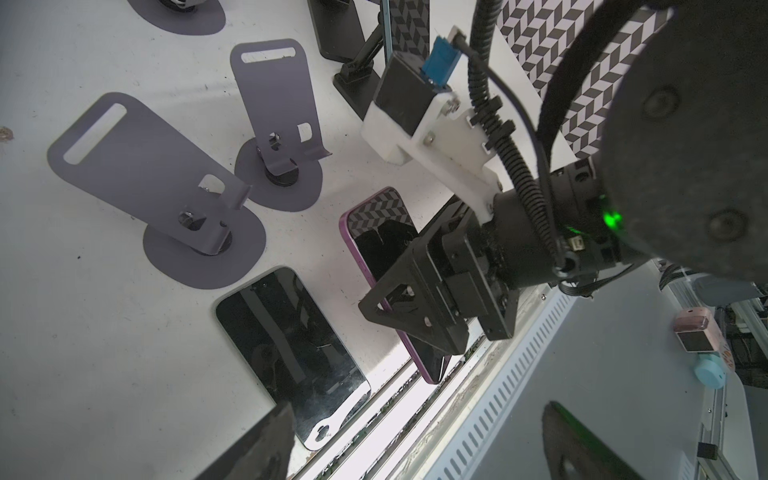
For the purple-edged phone at (377, 227) and the grey round-based stand at (204, 21), which is farther from the camera?
grey round-based stand
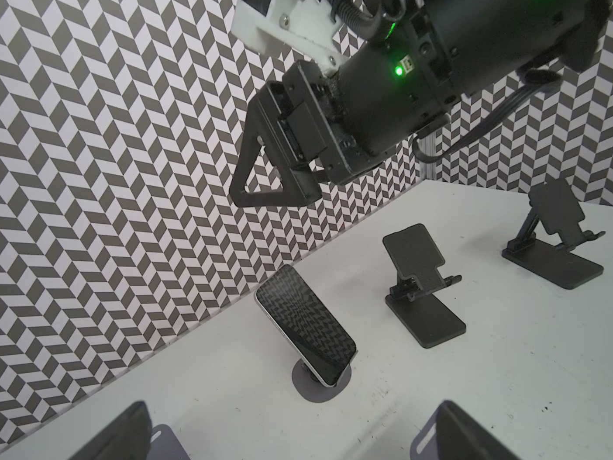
For the phone at (312, 329) and the black stand at (422, 313), which is farther from the camera?
black stand
